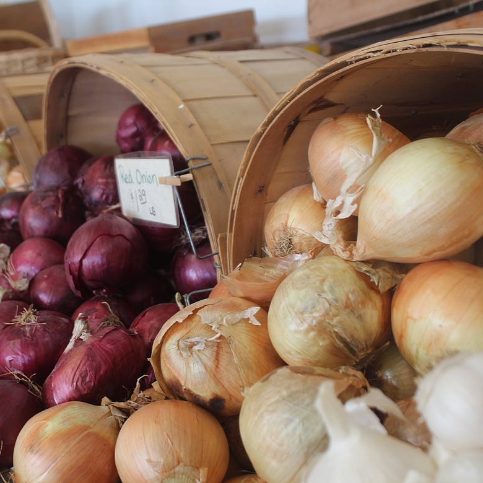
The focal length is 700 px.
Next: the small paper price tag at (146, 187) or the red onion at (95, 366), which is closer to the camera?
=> the red onion
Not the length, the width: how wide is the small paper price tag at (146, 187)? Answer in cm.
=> 8.0cm
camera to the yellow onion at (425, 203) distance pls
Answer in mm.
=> 457mm
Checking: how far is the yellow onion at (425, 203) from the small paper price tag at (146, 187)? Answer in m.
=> 0.315m
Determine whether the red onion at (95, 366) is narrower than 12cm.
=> yes
